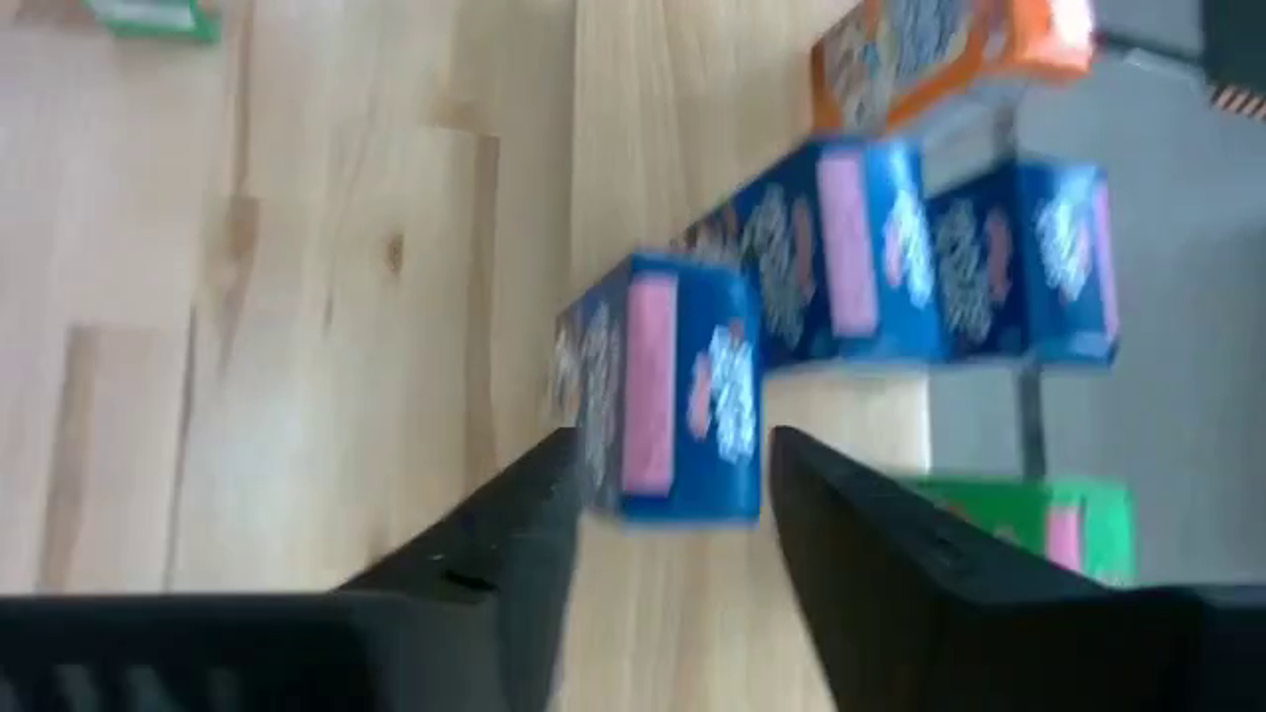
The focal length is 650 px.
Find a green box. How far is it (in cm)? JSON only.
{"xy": [1029, 525], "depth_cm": 21.4}
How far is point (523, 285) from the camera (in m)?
0.329
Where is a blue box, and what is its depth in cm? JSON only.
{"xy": [663, 386], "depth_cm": 16.8}
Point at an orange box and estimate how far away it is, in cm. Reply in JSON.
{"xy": [950, 48], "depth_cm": 26.2}
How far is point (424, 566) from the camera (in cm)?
6.2
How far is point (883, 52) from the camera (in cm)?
29.8
